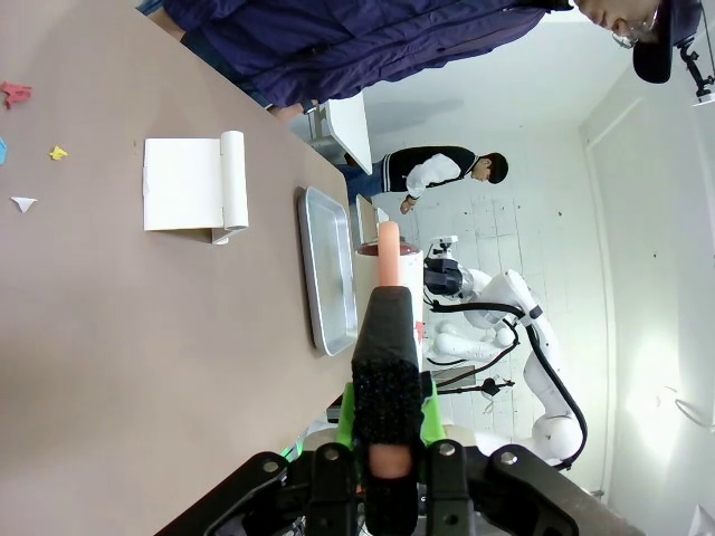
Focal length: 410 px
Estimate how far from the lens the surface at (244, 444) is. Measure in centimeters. Estimated at 50.5 cm.
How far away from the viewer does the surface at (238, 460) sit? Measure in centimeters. It's 48.6 cm away.
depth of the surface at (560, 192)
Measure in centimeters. It's about 348.3 cm away.
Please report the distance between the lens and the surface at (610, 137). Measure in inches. About 109.5 in from the camera.
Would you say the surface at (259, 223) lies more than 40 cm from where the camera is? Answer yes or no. Yes
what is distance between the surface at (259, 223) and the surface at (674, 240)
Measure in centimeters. Around 264.3 cm.
